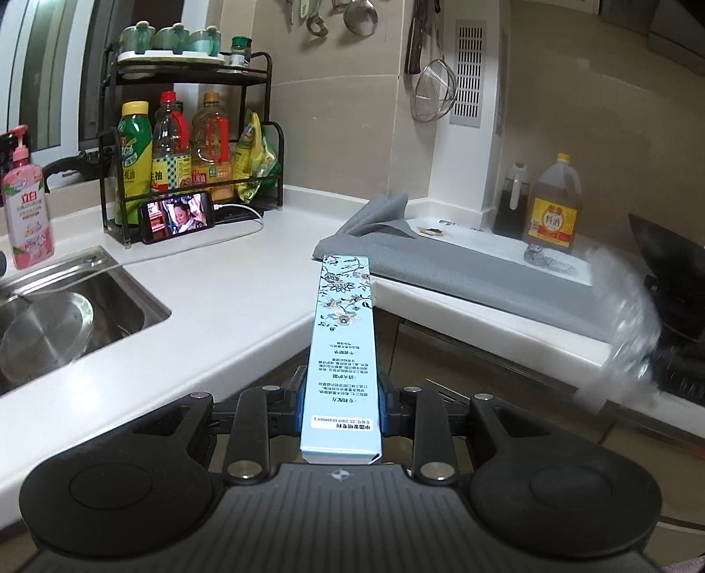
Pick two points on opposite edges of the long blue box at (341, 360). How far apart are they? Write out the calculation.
Real span ~ 2.5 cm
Edge pixels: (308, 360), (376, 360)
Span in pixels = 376 - 308 = 68 px
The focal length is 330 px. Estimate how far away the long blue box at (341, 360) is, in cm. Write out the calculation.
Distance from the camera = focal length * real span / span in pixels = 330 * 2.5 / 68 = 12.1 cm
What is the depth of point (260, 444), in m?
0.07
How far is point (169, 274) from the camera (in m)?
0.42
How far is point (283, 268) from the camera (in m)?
0.46
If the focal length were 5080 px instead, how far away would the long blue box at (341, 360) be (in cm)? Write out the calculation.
Distance from the camera = focal length * real span / span in pixels = 5080 * 2.5 / 68 = 186.8 cm
